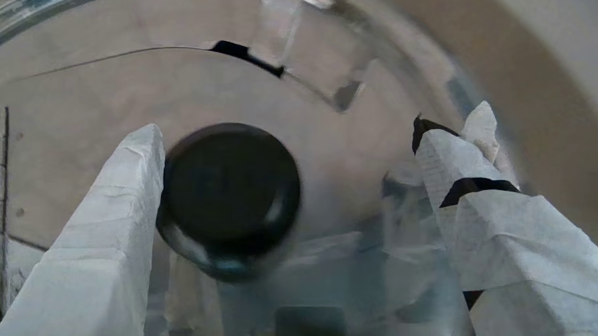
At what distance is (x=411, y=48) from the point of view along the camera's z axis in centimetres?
15.4

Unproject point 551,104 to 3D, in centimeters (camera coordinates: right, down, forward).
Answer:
(8.9, -2.3, 16.1)

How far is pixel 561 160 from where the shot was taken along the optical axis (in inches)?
6.02

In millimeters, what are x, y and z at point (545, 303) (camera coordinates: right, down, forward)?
(39, 22, 73)

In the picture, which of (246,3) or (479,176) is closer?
(479,176)

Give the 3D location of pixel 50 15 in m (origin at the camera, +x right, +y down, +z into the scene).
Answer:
(-0.095, -0.058, 0.155)

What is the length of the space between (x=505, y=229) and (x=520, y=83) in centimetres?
9.5

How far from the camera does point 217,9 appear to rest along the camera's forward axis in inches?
6.44

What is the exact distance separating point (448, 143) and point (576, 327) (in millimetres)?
55

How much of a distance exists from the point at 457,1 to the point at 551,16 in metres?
0.035

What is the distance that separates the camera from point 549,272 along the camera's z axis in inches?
3.09

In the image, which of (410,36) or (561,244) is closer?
(561,244)

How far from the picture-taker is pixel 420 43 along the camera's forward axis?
0.154 m

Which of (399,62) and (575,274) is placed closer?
(575,274)

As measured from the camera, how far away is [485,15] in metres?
0.173

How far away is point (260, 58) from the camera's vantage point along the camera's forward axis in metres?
0.156

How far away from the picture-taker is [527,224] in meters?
0.089

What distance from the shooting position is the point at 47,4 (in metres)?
0.154

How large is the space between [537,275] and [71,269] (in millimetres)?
81

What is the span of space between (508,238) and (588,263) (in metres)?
0.013

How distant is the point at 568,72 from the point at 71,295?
17.4cm
